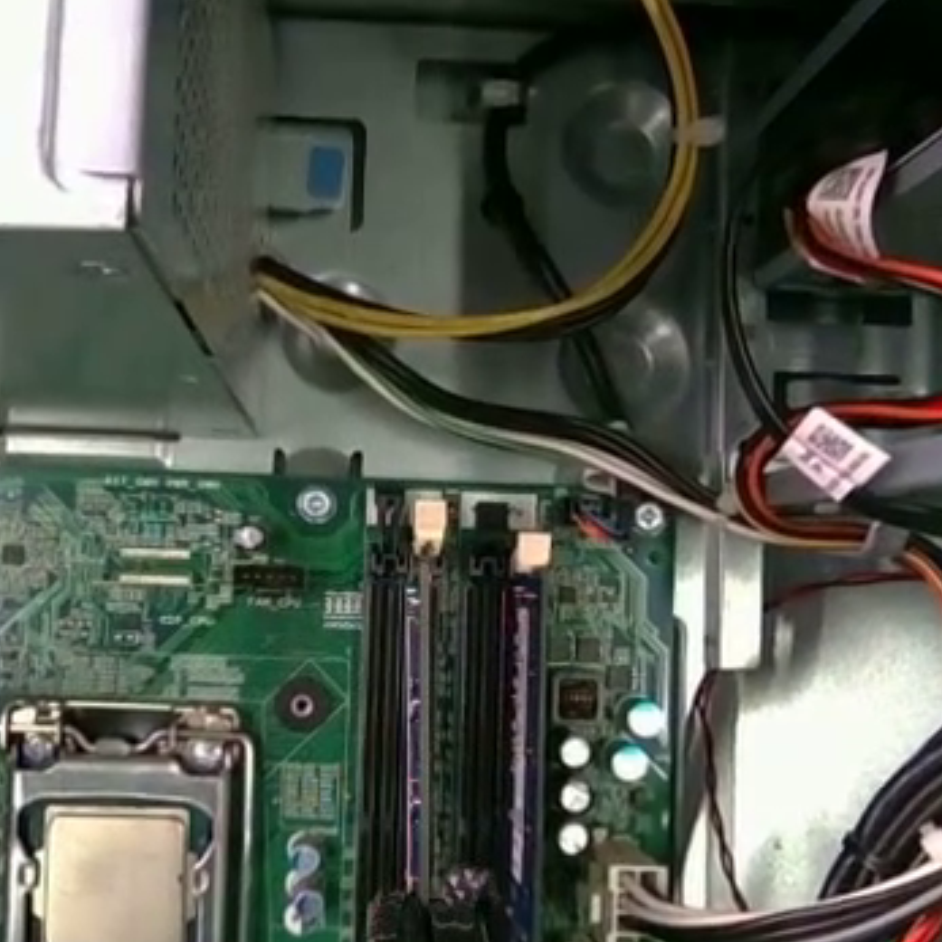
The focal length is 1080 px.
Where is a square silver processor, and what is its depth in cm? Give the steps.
Pixel: (112, 864)
Edge pixels: (39, 886), (185, 886)
Span in pixels = 185 - 39 = 146 px
Real span: about 3.0 cm
Distance from the camera = focal length * real span / span in pixels = 1080 * 3.0 / 146 = 22.2 cm
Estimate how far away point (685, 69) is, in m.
0.186
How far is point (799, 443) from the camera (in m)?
0.172
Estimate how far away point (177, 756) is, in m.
0.227
